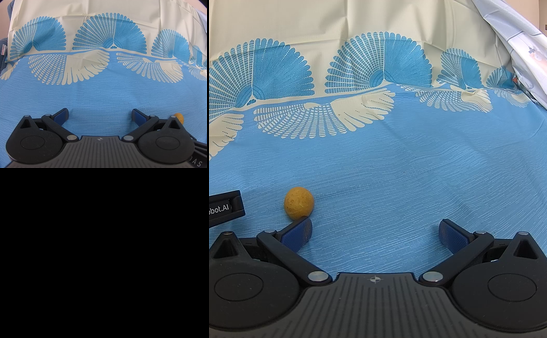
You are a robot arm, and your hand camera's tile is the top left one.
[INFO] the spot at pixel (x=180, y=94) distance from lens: 168 mm.
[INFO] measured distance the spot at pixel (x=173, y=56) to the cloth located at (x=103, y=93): 374 mm.
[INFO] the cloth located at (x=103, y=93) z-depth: 176 mm.
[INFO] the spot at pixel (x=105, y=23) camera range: 274 mm.
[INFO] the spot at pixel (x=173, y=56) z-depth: 322 mm.
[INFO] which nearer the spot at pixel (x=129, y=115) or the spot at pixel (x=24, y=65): The spot at pixel (x=129, y=115).
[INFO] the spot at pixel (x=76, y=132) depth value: 115 mm.
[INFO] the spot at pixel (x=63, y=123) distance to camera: 124 mm.
